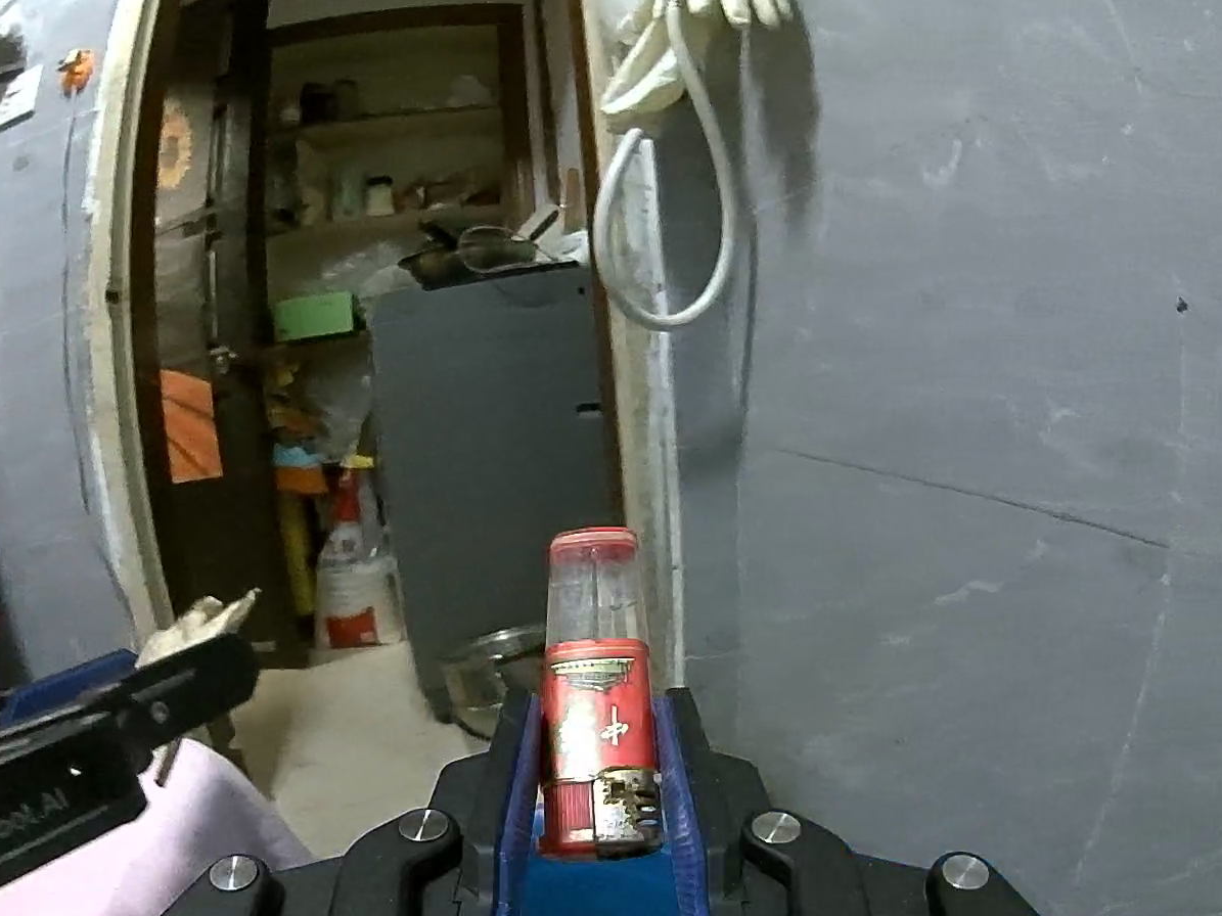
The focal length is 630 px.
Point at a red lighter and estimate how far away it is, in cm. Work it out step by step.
Pixel: (600, 720)
Edges: (541, 693), (650, 691)
Span in the image = sqrt((650 - 541)**2 + (693 - 691)**2) = 109 px
Physical span ~ 2.2 cm
Depth = focal length * physical span / span in the image = 630 * 2.2 / 109 = 12.7 cm
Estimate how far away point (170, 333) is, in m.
1.284
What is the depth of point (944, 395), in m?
0.441
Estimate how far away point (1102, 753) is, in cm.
30.4
